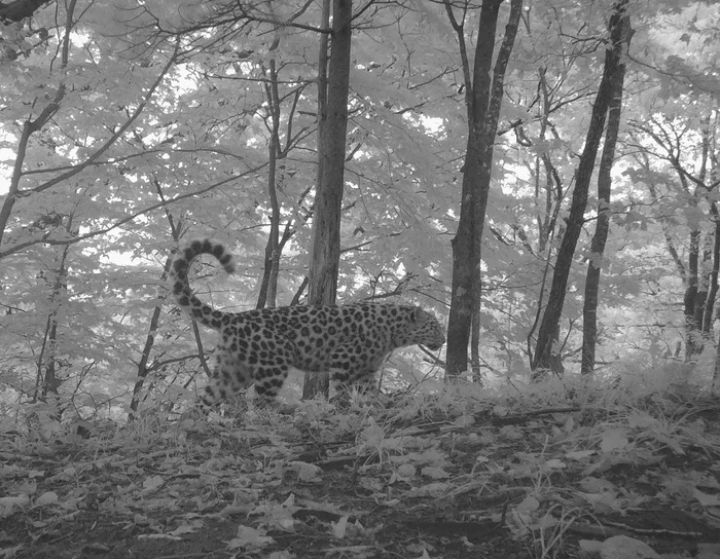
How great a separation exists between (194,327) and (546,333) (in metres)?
9.34

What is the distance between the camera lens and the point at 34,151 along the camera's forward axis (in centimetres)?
1532

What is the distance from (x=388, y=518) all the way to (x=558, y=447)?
1.14m

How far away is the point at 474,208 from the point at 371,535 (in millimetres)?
5094

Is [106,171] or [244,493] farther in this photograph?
[106,171]

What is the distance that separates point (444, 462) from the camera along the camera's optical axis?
9.98ft

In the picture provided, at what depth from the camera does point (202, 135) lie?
1278 cm

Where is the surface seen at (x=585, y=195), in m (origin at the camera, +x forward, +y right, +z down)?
(6.74, 2.58, -0.96)

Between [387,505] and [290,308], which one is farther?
[290,308]

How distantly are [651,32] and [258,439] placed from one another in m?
15.2

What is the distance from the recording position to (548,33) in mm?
10359

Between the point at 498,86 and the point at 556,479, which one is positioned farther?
the point at 498,86

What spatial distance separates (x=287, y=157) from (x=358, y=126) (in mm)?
1644

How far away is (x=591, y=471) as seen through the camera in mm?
2646

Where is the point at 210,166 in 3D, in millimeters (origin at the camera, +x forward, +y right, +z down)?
(12922, -3282, -2470)

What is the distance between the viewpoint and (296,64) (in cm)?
1014

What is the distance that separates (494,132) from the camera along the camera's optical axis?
25.2 feet

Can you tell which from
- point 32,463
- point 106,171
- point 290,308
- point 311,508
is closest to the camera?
point 311,508

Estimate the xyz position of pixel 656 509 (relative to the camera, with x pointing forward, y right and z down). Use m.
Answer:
(2.34, 1.18, 0.91)

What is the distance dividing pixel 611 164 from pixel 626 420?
29.8 feet

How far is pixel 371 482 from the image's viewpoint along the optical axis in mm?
2885

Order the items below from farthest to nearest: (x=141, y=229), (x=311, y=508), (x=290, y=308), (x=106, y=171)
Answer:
1. (x=141, y=229)
2. (x=106, y=171)
3. (x=290, y=308)
4. (x=311, y=508)

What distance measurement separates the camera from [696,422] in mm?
3064
